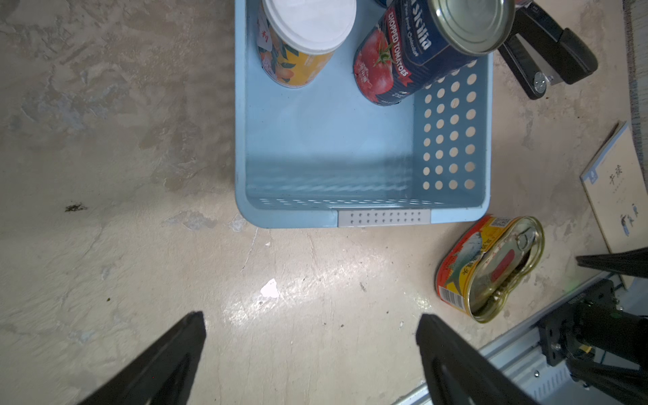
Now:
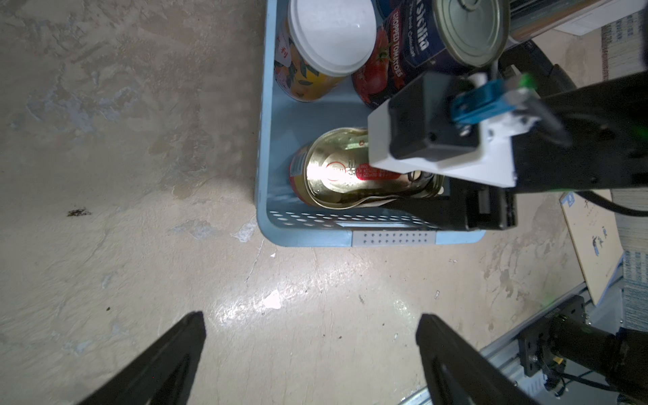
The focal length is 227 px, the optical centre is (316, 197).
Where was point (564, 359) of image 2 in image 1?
[592, 348]
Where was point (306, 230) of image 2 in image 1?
[288, 211]
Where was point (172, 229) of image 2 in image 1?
[166, 221]
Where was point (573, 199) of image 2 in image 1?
[596, 175]
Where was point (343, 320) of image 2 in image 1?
[344, 308]
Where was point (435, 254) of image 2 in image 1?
[440, 239]
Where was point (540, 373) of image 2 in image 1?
[564, 362]
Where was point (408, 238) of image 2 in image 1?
[400, 217]
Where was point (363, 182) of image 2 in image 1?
moved
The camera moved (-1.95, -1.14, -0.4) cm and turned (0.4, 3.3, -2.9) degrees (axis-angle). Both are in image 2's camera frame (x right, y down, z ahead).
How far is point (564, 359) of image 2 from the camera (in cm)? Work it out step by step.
Same point in image 1: (592, 348)
Lens distortion: small, but non-square pixels can throw off triangulation
Depth ~ 42.0 cm
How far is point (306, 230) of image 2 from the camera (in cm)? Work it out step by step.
Same point in image 1: (288, 211)
Lens distortion: small
Without the rotation = (288, 211) rotated by (-0.4, -3.3, 2.9) degrees = (274, 211)
Disparity in x = 274 - 306 = -32 px
Pixels from centre = 274 - 316 = -42 px
Depth = (focal length * move right - pixels from centre * move ahead) / disparity = (227 * (-1.95) - (-42) * (-0.4)) / (-32) = (-442.65 - 16.8) / (-32) = -459.45 / (-32) = 14.4 cm
